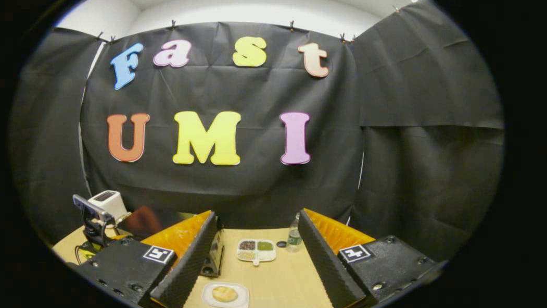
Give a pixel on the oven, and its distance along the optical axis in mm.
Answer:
(211, 261), 364 mm

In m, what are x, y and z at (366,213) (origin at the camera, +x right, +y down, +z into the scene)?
(0.566, 0.409, 0.821)

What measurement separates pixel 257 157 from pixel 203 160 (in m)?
0.27

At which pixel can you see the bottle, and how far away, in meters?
(293, 238), 0.565 meters

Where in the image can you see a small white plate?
[239,303]

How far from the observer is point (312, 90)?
34.16 inches

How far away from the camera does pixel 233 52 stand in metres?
0.77

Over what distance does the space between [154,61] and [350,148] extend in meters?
1.29

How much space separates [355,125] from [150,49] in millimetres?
1377

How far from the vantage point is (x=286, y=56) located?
0.83 meters

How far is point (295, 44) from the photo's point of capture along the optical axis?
2.793 feet

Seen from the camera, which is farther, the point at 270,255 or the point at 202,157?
the point at 202,157

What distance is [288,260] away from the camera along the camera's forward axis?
0.53 meters

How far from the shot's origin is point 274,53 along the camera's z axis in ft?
2.69

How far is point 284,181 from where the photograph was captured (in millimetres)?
849

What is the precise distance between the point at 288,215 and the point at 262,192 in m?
0.23

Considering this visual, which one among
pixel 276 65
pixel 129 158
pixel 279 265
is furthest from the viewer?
pixel 276 65

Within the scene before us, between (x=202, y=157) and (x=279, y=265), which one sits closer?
(x=279, y=265)

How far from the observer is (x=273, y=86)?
81.9 cm

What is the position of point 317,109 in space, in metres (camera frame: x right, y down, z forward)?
(0.245, -0.271, 0.854)
